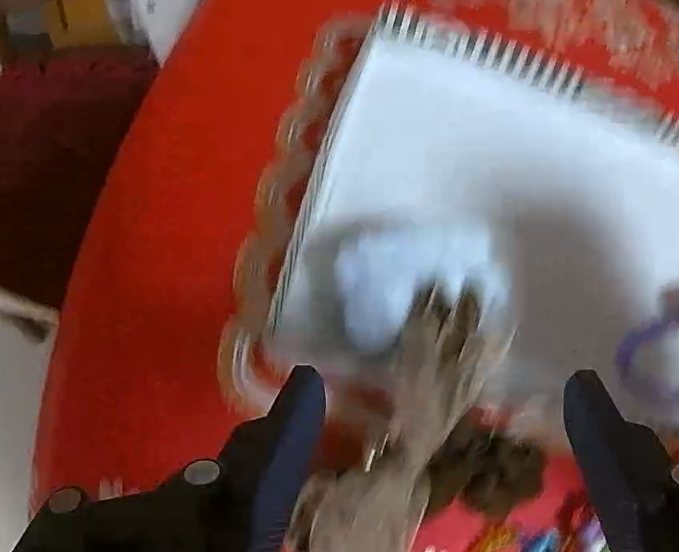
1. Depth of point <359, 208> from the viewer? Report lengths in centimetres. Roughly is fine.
26 centimetres
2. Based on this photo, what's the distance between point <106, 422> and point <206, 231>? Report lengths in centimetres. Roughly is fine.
11 centimetres
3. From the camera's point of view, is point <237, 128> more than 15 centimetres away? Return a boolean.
true
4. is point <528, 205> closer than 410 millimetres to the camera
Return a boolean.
true
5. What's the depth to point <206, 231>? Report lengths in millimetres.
249 millimetres
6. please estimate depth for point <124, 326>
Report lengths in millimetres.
225 millimetres
